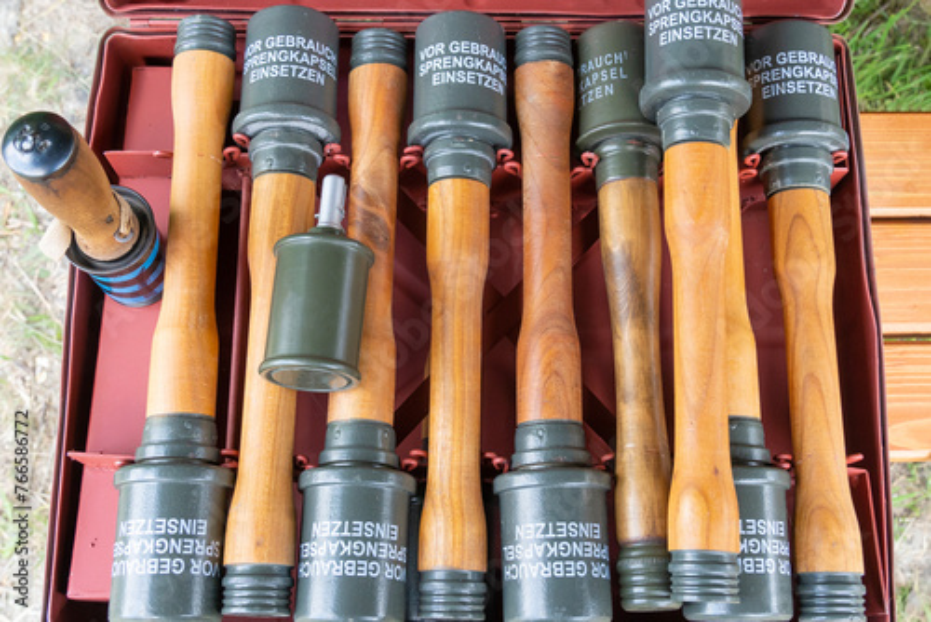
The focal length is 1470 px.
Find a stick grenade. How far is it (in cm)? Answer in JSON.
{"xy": [634, 302], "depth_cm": 89.2}
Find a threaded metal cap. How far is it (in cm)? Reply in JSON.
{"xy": [205, 36], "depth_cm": 93.2}
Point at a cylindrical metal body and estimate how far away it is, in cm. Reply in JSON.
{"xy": [460, 95], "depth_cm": 89.4}
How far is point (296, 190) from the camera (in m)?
0.895
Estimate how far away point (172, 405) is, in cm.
86.0
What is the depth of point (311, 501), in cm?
83.8
